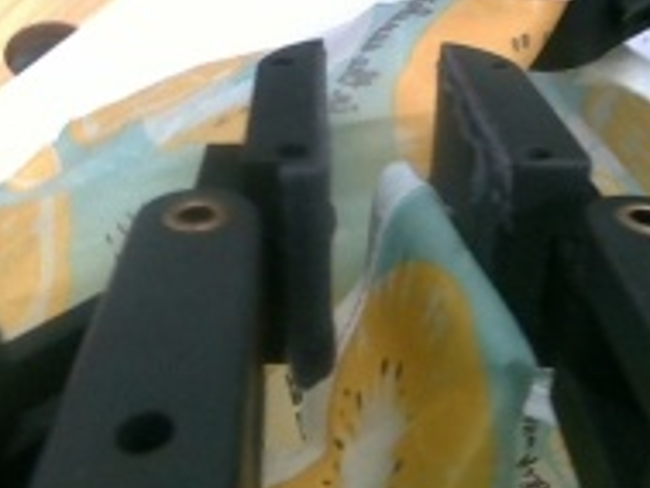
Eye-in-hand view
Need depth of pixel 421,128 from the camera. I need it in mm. 120 mm
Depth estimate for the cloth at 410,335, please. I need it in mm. 87 mm
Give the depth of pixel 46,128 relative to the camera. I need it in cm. 37.6 cm
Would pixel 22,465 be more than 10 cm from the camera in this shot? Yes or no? No
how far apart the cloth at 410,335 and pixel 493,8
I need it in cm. 7.9 cm
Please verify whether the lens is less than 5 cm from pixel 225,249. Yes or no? No
